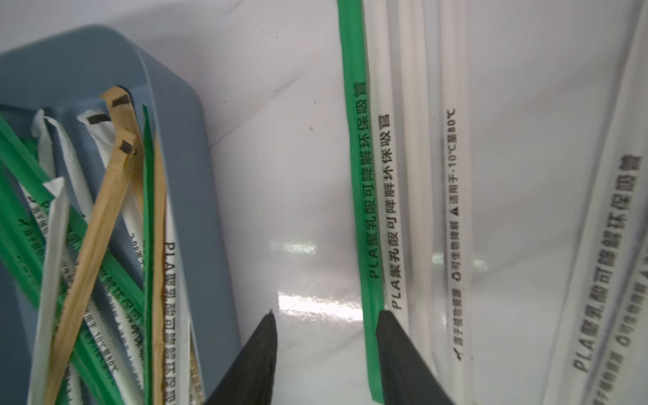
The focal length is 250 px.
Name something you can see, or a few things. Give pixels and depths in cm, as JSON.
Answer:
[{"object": "green straw", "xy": [357, 170], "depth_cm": 12.8}]

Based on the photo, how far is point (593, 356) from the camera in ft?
0.380

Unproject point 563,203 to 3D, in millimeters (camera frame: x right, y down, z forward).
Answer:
(109, 0, 111)

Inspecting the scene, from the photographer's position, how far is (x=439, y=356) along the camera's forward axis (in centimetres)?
13.0

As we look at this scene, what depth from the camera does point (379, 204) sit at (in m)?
0.128

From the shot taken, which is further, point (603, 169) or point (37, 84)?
point (37, 84)

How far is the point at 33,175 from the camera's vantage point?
14.0 centimetres

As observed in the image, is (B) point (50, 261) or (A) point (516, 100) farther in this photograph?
(B) point (50, 261)

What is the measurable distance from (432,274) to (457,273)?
12mm

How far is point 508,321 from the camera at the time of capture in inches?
4.78

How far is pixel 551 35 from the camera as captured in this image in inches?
4.16

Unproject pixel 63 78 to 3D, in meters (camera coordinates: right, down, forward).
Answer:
(-0.139, -0.062, 0.132)

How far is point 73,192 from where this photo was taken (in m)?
0.151

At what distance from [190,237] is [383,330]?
95 millimetres

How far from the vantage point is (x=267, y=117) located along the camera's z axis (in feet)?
0.442

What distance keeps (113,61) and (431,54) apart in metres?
0.158

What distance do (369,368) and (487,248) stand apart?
0.085 m
